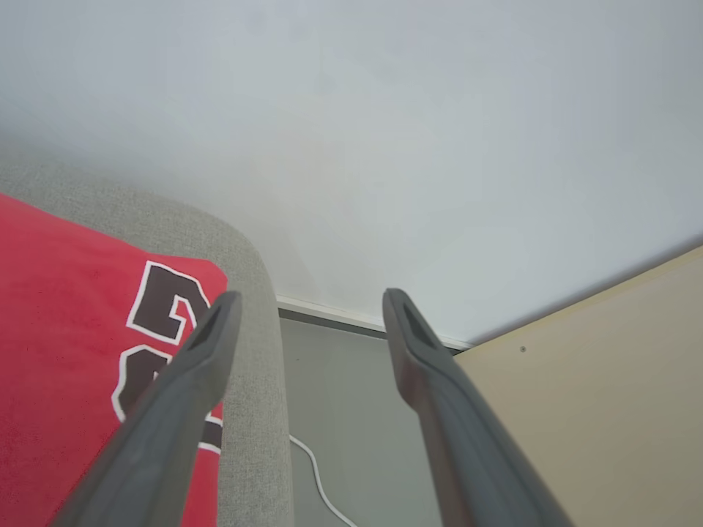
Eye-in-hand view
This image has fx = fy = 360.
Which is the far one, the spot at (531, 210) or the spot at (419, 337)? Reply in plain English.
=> Looking at the spot at (531, 210) and the spot at (419, 337), the one further back is the spot at (531, 210).
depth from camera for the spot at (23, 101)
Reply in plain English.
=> The image puts the spot at (23, 101) at a depth of 32.3 centimeters.
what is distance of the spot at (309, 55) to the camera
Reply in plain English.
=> From the look of it, the spot at (309, 55) is 35.2 centimeters from the camera.
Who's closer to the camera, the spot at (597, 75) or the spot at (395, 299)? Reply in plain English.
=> The nearer to the camera, of the spot at (597, 75) and the spot at (395, 299), is the spot at (395, 299).
